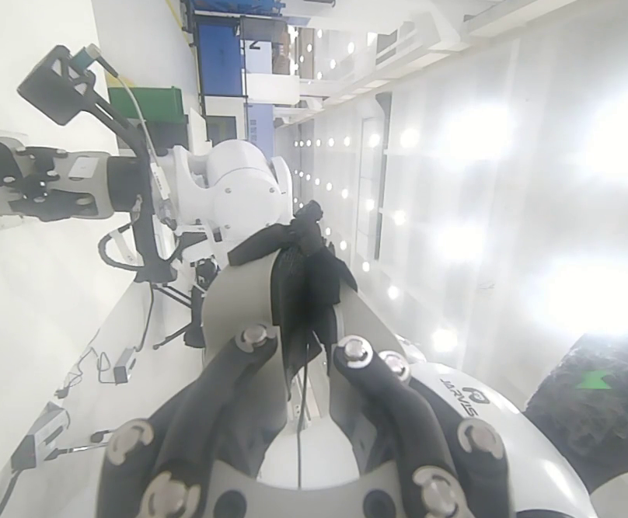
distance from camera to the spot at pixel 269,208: 1.2 ft.
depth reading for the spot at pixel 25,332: 1.4 ft.
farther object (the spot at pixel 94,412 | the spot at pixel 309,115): The spot at pixel 309,115.
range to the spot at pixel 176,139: 9.1 ft.
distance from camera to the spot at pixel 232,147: 1.3 ft.
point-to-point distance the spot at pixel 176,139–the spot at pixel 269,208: 9.0 ft.
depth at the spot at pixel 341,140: 21.5 ft.
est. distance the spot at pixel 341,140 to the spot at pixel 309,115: 2.4 ft.
